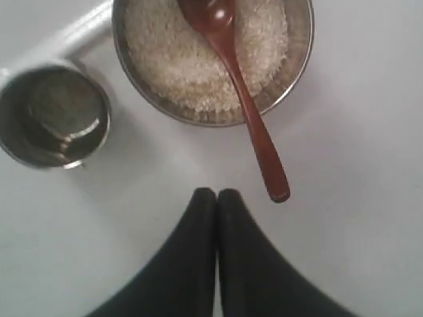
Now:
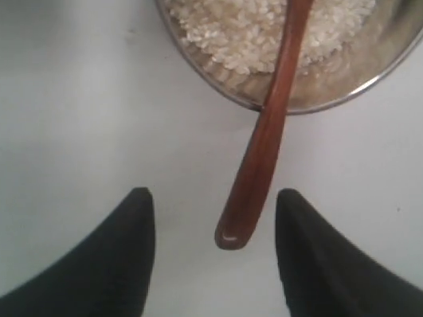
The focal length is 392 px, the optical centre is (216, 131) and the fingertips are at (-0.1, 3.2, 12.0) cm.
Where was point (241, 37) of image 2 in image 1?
[222, 92]
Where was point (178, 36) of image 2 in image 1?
[191, 114]
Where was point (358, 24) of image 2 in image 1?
[285, 38]
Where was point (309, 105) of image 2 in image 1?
[281, 95]
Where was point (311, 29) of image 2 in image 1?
[257, 61]
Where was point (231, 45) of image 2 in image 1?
[219, 99]
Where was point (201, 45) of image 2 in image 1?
[206, 109]
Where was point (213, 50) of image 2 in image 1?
[213, 107]
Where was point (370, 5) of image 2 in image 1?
[284, 25]
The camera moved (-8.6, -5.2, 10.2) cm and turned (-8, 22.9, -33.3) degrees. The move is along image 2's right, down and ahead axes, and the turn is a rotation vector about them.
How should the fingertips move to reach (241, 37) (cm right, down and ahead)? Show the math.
Match in image 1: (222, 92)
Lens distortion: small
With the camera's turn undone = (222, 92) rotated by (8, -22.9, 33.3) degrees = (105, -3)
Parallax in x = 105 − 241 = -136 px
Pixels from centre = 105 − 216 = -111 px
Depth = (focal length × move right − pixels from centre × move ahead) / parallax = (392 × (-8.6) − (-111) × 10.2) / (-136) = (-3371.2 − (-1132.2)) / (-136) = -2239 / (-136) = 16.5 cm
Right of the camera = (x − centre x) × depth / focal length = (241 − 216) × 16.5 / 392 = 1.1 cm
Down from the camera = (y − centre y) × depth / focal length = (37 − 131) × 16.5 / 392 = -4.0 cm
Offset = (right, down, depth) − fingertips = (1.1, -4.0, 16.5) − (-0.1, 3.2, 12.0) = (1.2, -7.2, 4.5) cm
Between the fingers? no
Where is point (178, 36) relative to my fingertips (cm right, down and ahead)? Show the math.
Match in image 1: (191, 114)
Lens distortion: small
With the camera's turn undone = (191, 114) rotated by (8, -22.9, 33.3) degrees = (61, -5)
Parallax in x = 61 − 178 = -117 px
Pixels from centre = 61 − 216 = -155 px
Depth = (focal length × move right − pixels from centre × move ahead) / parallax = (392 × (-8.6) − (-155) × 10.2) / (-117) = (-3371.2 − (-1581)) / (-117) = -1790.2 / (-117) = 15.3 cm
Right of the camera = (x − centre x) × depth / focal length = (178 − 216) × 15.3 / 392 = -1.5 cm
Down from the camera = (y − centre y) × depth / focal length = (36 − 131) × 15.3 / 392 = -3.7 cm
Offset = (right, down, depth) − fingertips = (-1.5, -3.7, 15.3) − (-0.1, 3.2, 12.0) = (-1.4, -6.9, 3.3) cm
Between the fingers? no
